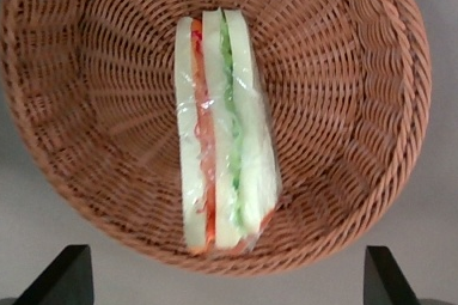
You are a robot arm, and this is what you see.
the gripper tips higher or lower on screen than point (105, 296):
higher
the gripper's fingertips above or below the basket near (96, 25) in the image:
below
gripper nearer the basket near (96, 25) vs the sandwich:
the sandwich
